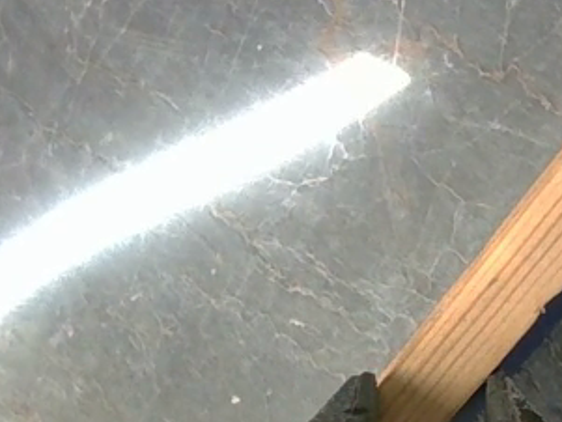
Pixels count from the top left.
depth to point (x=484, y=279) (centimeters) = 14
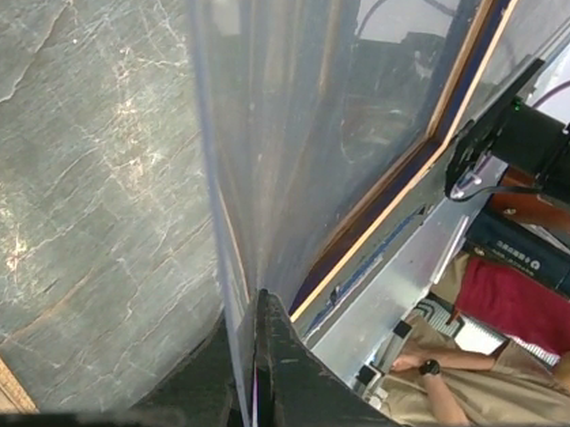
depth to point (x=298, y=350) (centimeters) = 10
